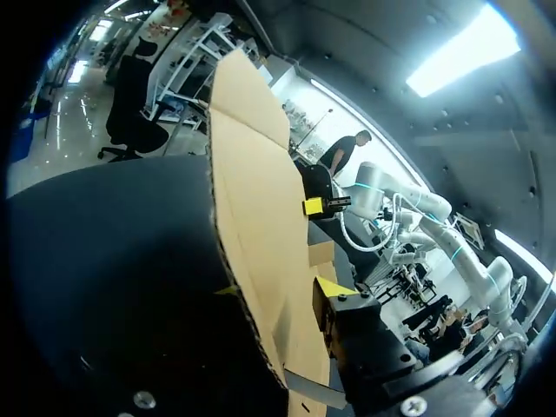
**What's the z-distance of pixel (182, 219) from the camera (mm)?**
300 mm

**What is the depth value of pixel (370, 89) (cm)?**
329.9 cm

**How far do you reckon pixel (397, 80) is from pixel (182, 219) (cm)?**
395.8 cm

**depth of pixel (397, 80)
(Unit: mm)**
2256 mm

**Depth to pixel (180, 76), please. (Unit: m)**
1.713 m

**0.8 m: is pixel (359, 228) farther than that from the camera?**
Yes

